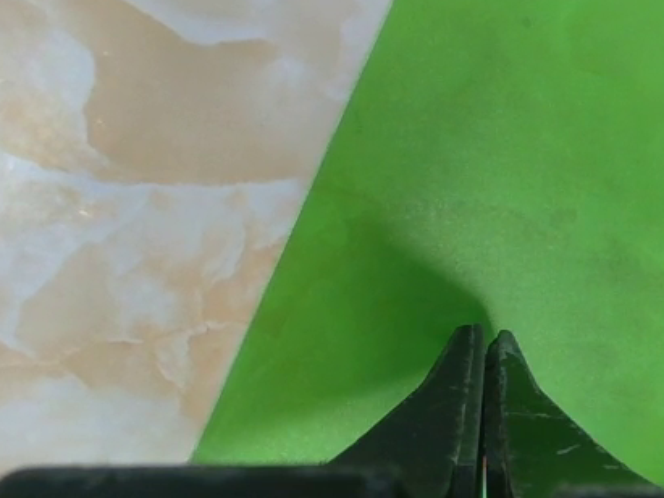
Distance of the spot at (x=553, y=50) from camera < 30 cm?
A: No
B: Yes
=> B
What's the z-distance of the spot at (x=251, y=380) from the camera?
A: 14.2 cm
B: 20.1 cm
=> A
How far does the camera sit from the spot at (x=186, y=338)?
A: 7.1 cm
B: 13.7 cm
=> B
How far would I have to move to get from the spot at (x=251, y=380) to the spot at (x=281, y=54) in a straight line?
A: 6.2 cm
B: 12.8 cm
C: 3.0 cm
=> A
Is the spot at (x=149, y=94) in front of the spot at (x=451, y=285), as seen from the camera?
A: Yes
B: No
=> A
